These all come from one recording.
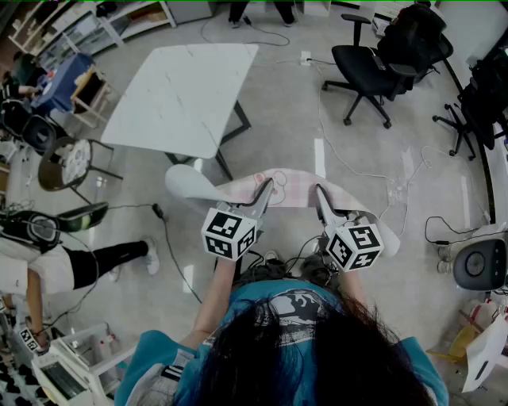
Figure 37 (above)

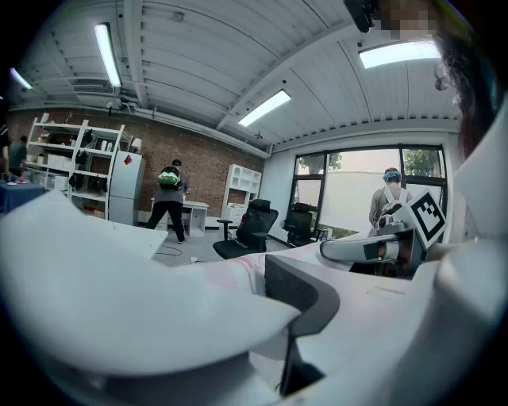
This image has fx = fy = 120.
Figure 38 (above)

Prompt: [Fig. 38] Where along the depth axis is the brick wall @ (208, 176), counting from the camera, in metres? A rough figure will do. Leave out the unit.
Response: 3.0

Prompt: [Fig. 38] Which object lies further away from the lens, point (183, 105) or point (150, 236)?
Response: point (183, 105)

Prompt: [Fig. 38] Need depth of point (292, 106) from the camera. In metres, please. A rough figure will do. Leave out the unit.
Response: 1.8

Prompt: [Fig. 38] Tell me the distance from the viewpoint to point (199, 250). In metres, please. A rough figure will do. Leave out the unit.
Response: 1.9

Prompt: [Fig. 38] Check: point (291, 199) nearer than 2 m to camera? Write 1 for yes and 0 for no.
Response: 0

